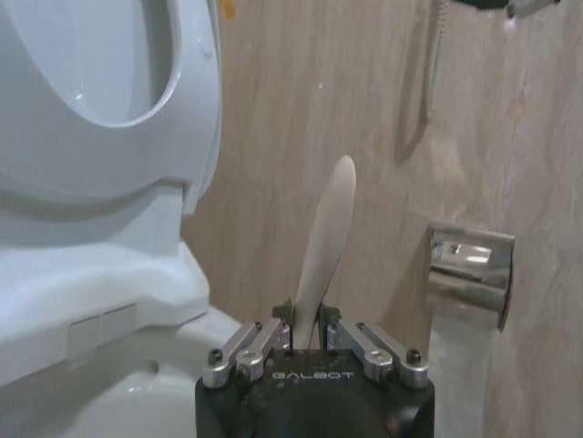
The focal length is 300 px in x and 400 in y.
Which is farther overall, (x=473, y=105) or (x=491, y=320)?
(x=473, y=105)

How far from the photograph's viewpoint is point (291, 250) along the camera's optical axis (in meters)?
0.763

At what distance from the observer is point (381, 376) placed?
4.84 inches

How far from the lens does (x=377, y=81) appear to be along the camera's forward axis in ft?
2.234

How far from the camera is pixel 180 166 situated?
432 mm

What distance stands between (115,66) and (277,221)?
1.509 ft

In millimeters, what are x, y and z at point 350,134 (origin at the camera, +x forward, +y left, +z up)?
(704, -127, 155)

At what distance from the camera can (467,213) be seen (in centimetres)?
61.9

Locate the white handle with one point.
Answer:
[328, 242]

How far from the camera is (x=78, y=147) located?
0.957ft

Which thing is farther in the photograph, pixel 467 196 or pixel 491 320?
pixel 467 196

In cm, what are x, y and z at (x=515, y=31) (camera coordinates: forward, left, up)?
(58.8, -43.5, 28.4)

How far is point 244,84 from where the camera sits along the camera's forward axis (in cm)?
79.9

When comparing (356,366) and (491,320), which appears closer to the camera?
(356,366)

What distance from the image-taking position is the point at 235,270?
0.827 metres

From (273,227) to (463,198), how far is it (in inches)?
17.42

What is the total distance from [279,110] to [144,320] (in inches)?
20.48

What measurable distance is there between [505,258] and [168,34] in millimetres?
594
